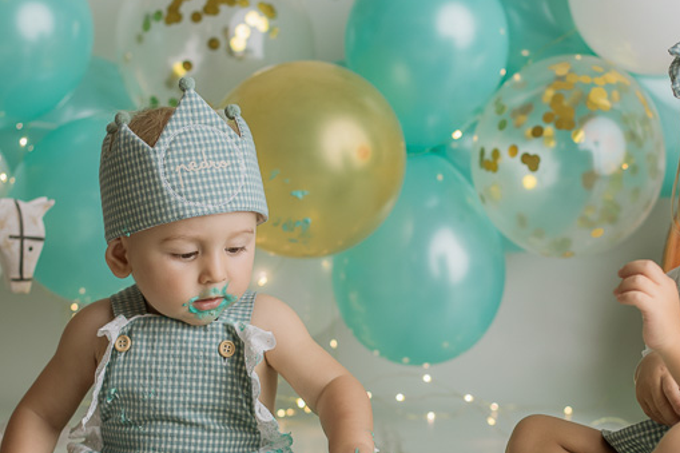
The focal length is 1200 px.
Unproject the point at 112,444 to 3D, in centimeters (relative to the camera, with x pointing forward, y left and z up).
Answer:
(201, 38, -37)

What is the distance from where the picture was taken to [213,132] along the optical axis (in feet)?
6.26

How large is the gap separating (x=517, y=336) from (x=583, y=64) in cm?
92

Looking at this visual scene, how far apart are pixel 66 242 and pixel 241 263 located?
2.39 feet

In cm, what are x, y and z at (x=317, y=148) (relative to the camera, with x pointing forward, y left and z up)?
(234, 4, 15)

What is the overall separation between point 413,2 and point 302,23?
1.03ft

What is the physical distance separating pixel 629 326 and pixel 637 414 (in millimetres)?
235

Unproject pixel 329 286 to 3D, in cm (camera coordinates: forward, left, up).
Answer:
(286, 3, -14)

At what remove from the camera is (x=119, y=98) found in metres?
2.89

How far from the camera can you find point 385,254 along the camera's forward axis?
8.56 ft

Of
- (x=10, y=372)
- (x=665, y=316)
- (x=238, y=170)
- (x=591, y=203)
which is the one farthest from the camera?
(x=10, y=372)

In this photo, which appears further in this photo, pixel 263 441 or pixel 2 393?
pixel 2 393

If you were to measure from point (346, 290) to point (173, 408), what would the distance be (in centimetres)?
79

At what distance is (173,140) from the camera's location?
6.13 ft

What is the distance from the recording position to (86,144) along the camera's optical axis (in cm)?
256

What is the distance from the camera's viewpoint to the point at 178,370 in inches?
77.3

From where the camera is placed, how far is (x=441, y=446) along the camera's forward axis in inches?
109

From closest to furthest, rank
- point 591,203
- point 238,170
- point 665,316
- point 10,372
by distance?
point 665,316, point 238,170, point 591,203, point 10,372

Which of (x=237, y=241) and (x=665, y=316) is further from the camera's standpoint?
(x=237, y=241)

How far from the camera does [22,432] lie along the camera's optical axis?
6.62 ft

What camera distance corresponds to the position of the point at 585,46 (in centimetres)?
280

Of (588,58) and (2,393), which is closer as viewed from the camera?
(588,58)

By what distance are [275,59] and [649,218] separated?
3.61 ft
